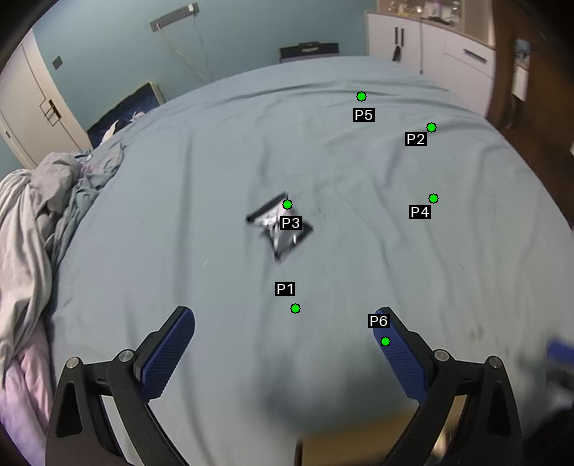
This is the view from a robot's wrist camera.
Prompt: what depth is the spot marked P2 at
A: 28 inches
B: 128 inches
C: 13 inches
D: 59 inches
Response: C

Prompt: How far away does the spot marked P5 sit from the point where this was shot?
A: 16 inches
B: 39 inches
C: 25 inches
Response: A

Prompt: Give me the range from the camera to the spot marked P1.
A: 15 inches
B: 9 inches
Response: B

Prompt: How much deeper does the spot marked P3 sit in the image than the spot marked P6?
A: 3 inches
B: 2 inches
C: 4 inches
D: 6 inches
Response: D

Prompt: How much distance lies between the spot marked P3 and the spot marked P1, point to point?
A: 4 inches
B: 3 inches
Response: A

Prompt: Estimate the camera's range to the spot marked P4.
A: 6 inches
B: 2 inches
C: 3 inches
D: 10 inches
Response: D

